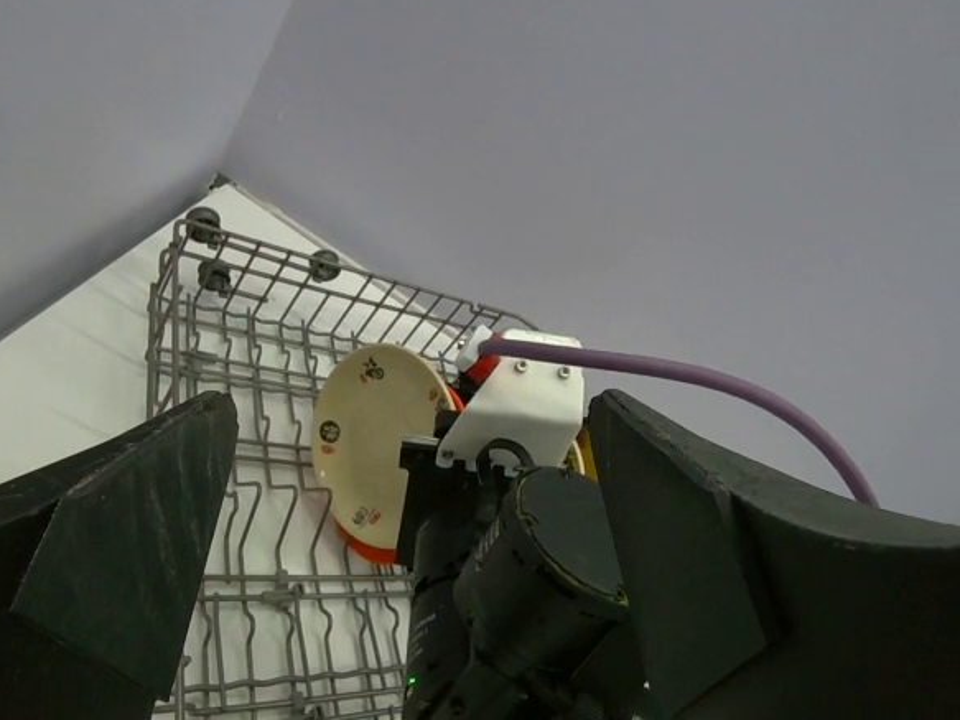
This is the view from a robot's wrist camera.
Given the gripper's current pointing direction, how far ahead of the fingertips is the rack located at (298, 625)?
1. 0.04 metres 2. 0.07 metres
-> 1
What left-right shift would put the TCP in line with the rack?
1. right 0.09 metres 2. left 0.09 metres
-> 2
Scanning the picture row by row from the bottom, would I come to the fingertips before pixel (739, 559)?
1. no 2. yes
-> 1
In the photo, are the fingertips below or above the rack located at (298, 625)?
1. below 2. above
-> 2
